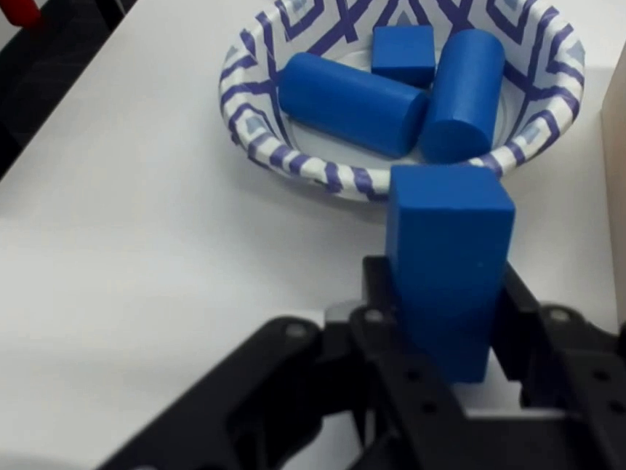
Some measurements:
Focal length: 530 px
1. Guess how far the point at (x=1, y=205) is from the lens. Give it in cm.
25.4 cm.
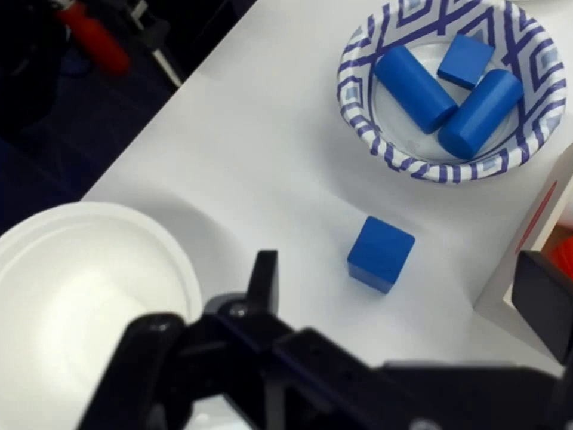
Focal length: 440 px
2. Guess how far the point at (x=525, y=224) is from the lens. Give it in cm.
28.4 cm.
